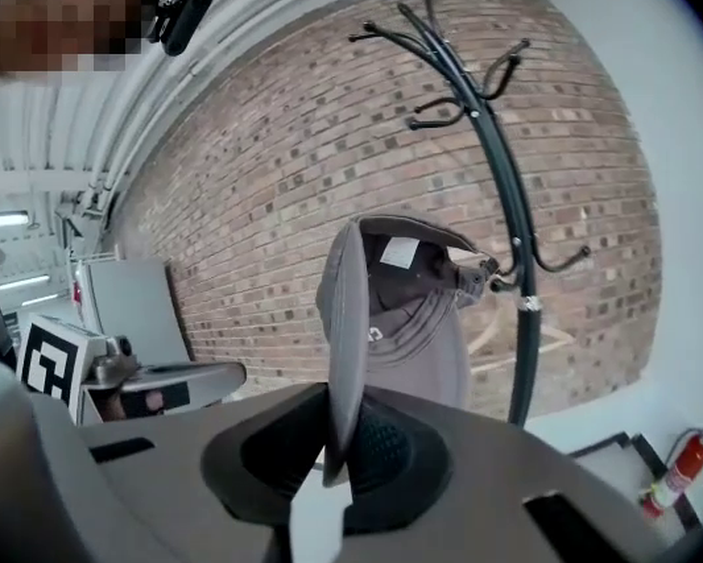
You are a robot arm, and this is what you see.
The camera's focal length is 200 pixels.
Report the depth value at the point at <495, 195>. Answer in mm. Somewhere near 547 millimeters.
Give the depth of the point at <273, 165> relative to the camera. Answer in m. 0.741 meters, roughly.
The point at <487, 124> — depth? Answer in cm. Approximately 28.7 centimeters.
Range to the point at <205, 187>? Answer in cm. Its depth is about 87.3 centimeters.
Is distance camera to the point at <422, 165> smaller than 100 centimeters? Yep.
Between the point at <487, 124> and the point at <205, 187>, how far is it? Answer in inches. Roughly 49.2 inches.
